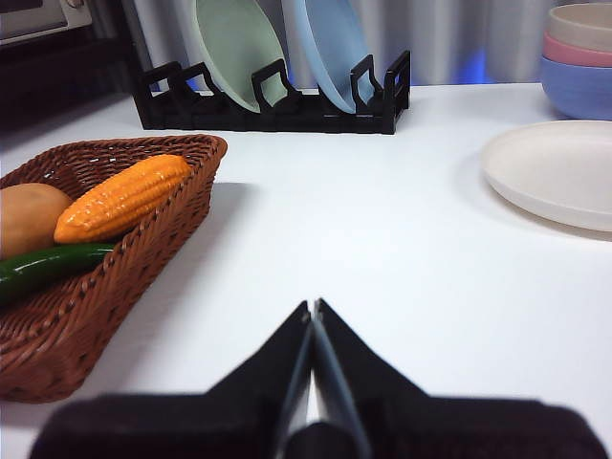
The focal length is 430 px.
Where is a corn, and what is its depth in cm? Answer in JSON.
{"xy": [118, 203], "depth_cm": 33.3}
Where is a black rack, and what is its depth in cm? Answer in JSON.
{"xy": [177, 109], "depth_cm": 64.8}
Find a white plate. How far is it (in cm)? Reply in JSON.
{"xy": [551, 167], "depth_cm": 40.5}
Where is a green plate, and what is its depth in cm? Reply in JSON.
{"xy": [241, 43], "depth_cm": 62.1}
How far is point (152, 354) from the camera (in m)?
0.27
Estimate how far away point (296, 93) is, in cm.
65.9
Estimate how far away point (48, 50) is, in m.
0.72
